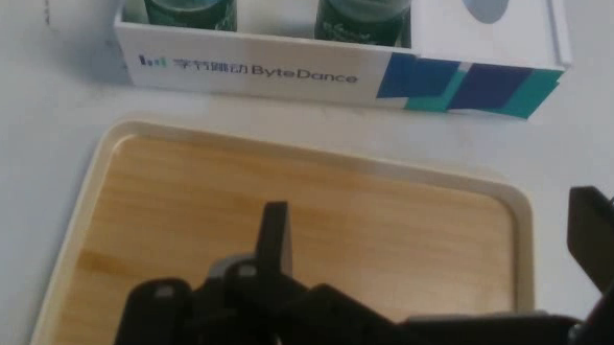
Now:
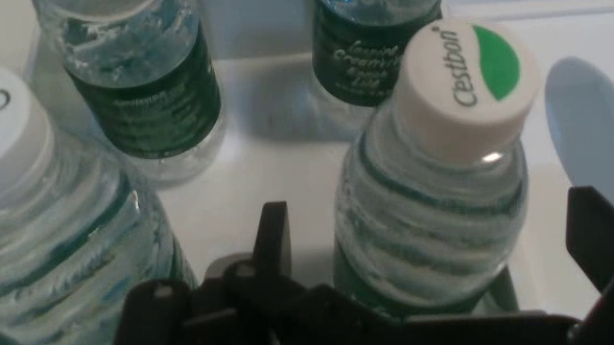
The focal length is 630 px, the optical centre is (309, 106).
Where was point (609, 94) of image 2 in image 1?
out of view
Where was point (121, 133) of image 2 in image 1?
out of view
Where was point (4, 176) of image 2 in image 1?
out of view
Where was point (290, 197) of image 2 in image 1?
out of view
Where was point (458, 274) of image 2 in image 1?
[380, 0]
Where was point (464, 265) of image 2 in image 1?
out of view
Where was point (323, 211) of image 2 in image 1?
[313, 4]
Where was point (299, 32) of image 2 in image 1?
out of view
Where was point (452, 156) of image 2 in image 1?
out of view
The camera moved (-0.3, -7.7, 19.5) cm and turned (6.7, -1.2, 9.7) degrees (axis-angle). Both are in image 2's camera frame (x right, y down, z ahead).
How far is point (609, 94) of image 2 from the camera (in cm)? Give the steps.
In image 1: out of view, so can't triangulate
Depth by eye ~ 28.4 cm
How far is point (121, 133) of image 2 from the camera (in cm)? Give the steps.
In image 1: out of view, so can't triangulate
Depth by eye ~ 28.6 cm
